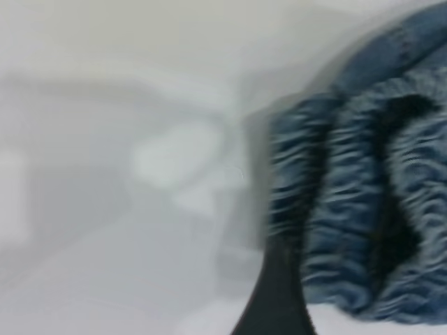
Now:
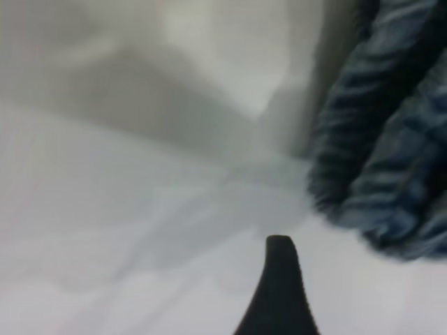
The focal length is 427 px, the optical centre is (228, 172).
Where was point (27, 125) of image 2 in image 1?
[187, 297]
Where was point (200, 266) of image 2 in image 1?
out of view
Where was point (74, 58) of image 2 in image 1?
[205, 256]
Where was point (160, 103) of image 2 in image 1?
[252, 267]
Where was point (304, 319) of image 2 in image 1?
on the gripper
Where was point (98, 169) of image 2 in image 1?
[225, 314]
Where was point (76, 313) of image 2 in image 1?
out of view
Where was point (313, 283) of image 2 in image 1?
out of view
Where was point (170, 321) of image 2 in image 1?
out of view
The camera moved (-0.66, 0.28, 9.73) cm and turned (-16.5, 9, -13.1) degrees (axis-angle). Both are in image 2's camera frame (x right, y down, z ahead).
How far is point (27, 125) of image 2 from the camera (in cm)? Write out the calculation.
Same point in image 1: (187, 297)
Lens distortion: small
With the camera's turn undone = (187, 297) rotated by (16.5, -9, 13.1) degrees = (107, 153)
Parallax in x = 107 - 27 = 80 px
Pixels from centre = 107 - 228 = -121 px
Depth = (focal length * move right - pixels from centre * move ahead) / parallax = (427 * (-0.66) - (-121) * 9.73) / 80 = (-281.82 - (-1177.33)) / 80 = 895.51 / 80 = 11.2 cm
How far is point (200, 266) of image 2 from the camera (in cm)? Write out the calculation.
Same point in image 1: out of view, so can't triangulate
Estimated depth ~ 16.3 cm
